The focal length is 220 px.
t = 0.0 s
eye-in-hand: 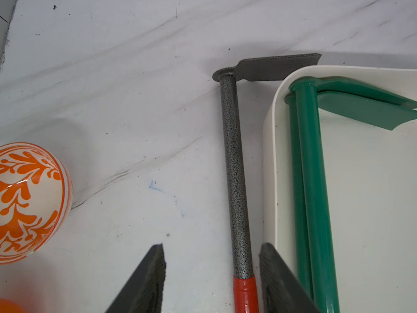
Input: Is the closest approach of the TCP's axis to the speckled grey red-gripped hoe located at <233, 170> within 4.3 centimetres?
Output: no
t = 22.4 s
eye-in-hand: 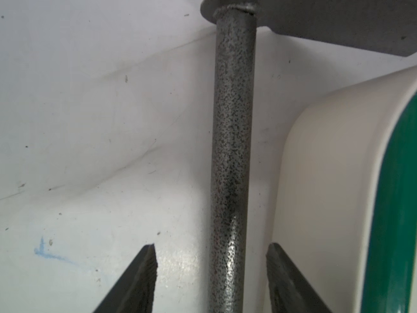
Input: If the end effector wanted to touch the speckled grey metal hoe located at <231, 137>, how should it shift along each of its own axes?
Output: right 1.6 centimetres, then up 3.3 centimetres, then forward 3.9 centimetres
